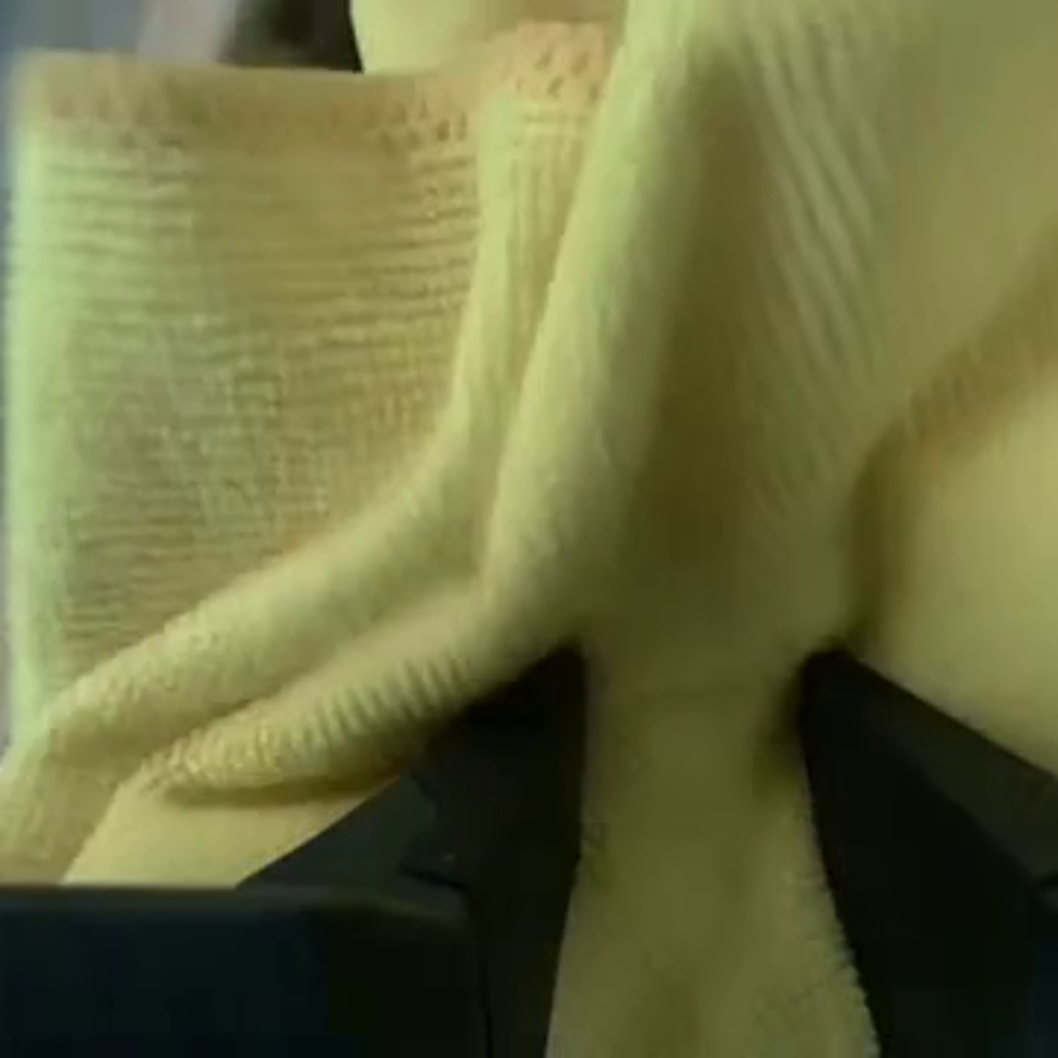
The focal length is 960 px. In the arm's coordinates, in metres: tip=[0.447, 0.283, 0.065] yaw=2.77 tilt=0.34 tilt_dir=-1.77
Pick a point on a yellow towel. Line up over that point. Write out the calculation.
Yellow towel: at (683, 824)
Where the gripper would land: (705, 703)
Error right in the picture ≈ -0.003 m
Error up in the picture ≈ -0.011 m
Picture right, in the arm's axes = (cos(yaw), sin(yaw)) = (cos(2.77), sin(2.77)) = (-0.932, 0.363)
Picture up, in the arm's axes = (-sin(yaw), cos(yaw)) = (-0.363, -0.932)
Move = error right × picture right + error up × picture up = -0.003 × (-0.932, 0.363) + (-0.011) × (-0.363, -0.932) = (0.007, 0.009) m
New position = tip + move = (0.447, 0.283) + (0.007, 0.009) = (0.454, 0.292) m
Distance to move = √(0.007² + 0.009²) = 0.011 m
Lined up to begin with (within 0.02 m)? 0.011 < 0.02, so yes
